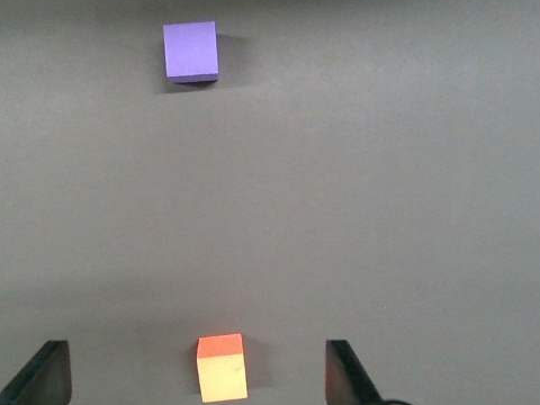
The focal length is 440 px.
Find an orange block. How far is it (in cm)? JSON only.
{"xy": [222, 370], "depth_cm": 56.6}
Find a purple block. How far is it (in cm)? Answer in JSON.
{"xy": [191, 51], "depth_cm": 51.1}
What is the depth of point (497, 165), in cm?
58.3
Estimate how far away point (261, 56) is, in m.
0.567
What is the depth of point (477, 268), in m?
0.602
